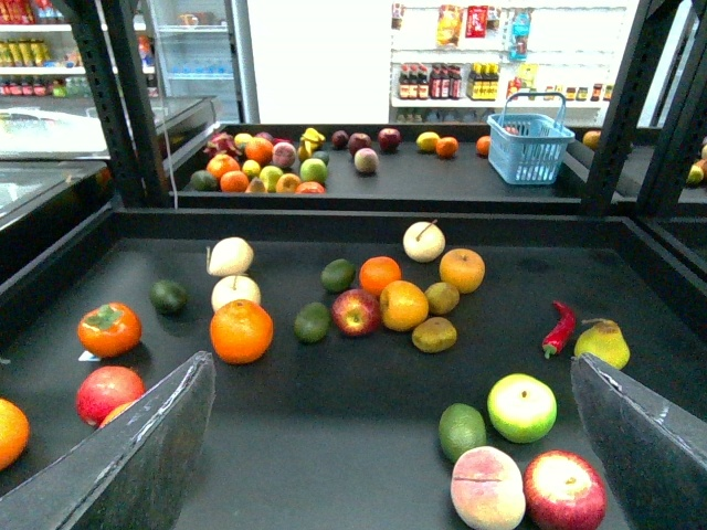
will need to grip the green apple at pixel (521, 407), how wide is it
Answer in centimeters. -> 8.4 cm
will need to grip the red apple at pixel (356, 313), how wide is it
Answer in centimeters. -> 7.9 cm
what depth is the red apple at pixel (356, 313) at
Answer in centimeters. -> 71.4 cm
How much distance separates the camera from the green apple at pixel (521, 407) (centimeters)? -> 54.0 cm
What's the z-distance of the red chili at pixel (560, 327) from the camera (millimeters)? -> 731 mm
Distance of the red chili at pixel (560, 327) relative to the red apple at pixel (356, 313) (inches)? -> 13.5 in
